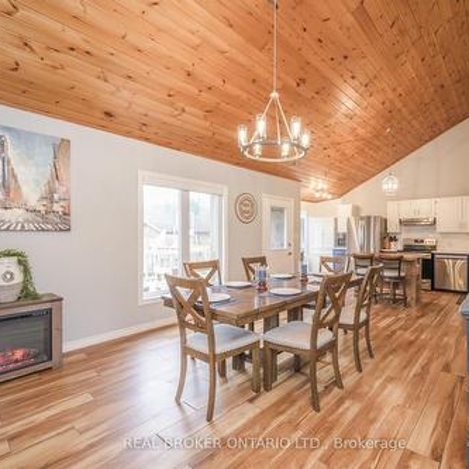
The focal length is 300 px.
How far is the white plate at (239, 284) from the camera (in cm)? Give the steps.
Endpoints: (224, 284), (252, 284)
Real size ~ 27.8 cm
Size in the image = 252 - 224 = 28 px
Distance = focal length * real size / size in the image = 300 * 27.8 / 28 = 297.9 cm
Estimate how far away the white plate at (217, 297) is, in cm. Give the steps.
Endpoints: (208, 297), (231, 297)
Real size ~ 18.1 cm
Size in the image = 231 - 208 = 23 px
Distance = focal length * real size / size in the image = 300 * 18.1 / 23 = 236.1 cm
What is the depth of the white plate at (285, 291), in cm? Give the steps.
Endpoints: (269, 291), (301, 291)
Real size ~ 27.5 cm
Size in the image = 301 - 269 = 32 px
Distance = focal length * real size / size in the image = 300 * 27.5 / 32 = 257.8 cm
